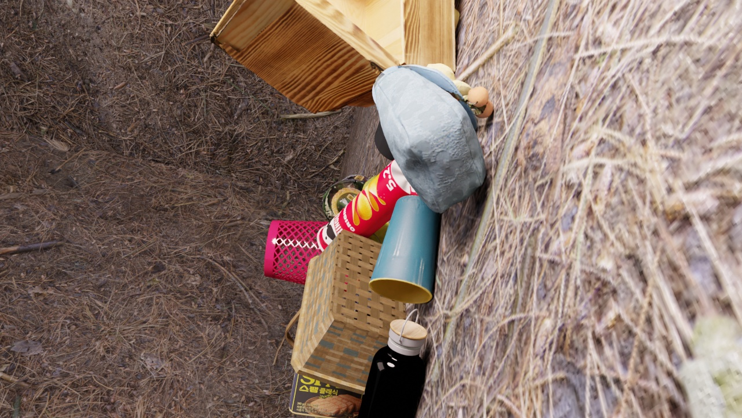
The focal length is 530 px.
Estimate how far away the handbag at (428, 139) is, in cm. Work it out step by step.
Edges: (390, 66), (466, 198)
Actual span across the view ≈ 16.5 cm
Span in the image = √((466 - 390)² + (198 - 66)²) = 152 px
Distance from the camera = focal length · actual span / span in the image = 530 · 16.5 / 152 = 57.5 cm
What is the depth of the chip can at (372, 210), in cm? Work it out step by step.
Edges: (399, 167), (319, 249)
Actual span across the view ≈ 18.9 cm
Span in the image = √((399 - 319)² + (249 - 167)²) = 115 px
Distance from the camera = focal length · actual span / span in the image = 530 · 18.9 / 115 = 87.1 cm
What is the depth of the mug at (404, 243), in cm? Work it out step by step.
Edges: (418, 196), (386, 298)
Actual span across the view ≈ 13.4 cm
Span in the image = √((418 - 386)² + (298 - 196)²) = 107 px
Distance from the camera = focal length · actual span / span in the image = 530 · 13.4 / 107 = 66.4 cm
